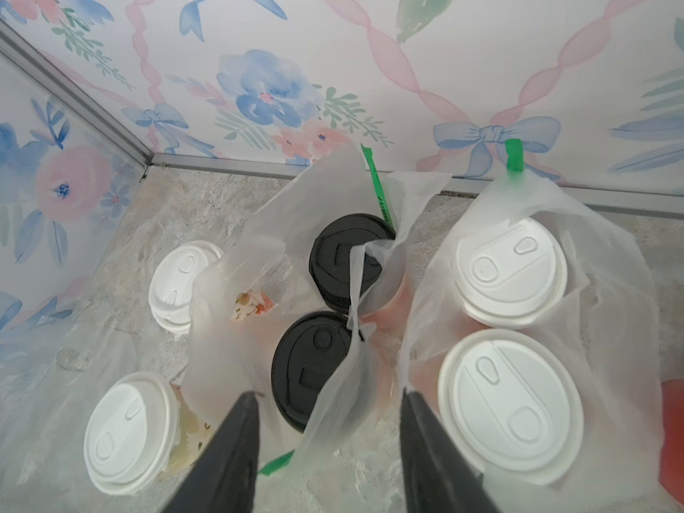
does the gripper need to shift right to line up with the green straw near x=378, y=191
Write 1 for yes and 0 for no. 1
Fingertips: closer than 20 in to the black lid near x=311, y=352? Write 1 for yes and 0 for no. 1
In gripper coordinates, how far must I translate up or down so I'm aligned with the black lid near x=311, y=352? down: 5.5 in
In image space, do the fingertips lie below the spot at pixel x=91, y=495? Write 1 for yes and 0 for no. 0
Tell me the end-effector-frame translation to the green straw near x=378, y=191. right: 1.3 in; down: 1.6 in; forward: 8.8 in
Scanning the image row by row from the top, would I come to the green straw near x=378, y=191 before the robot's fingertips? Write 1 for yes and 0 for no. 1
